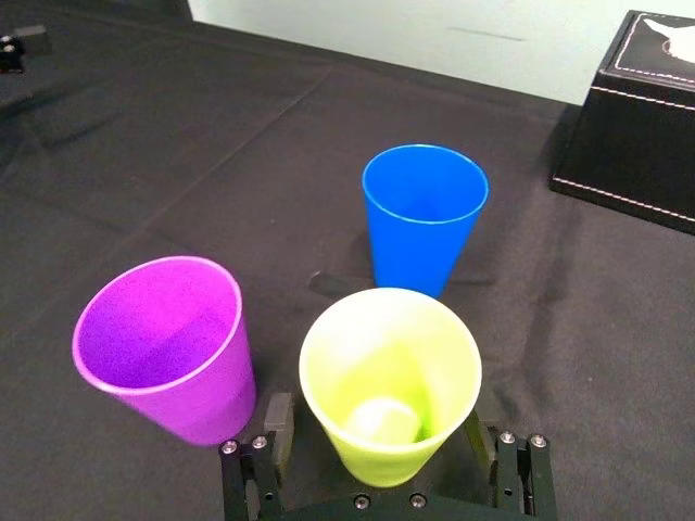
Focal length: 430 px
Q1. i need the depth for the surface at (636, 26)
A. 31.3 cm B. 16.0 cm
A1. A

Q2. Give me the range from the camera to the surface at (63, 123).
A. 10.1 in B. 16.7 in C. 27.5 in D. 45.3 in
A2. B

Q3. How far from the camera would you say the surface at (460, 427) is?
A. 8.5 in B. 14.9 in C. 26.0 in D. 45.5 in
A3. A

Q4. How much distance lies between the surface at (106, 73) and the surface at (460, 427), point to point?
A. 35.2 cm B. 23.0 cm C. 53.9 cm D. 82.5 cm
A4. C

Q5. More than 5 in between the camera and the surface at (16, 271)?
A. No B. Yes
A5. B

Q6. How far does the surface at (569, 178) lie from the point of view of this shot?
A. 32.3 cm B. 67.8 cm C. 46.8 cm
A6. A

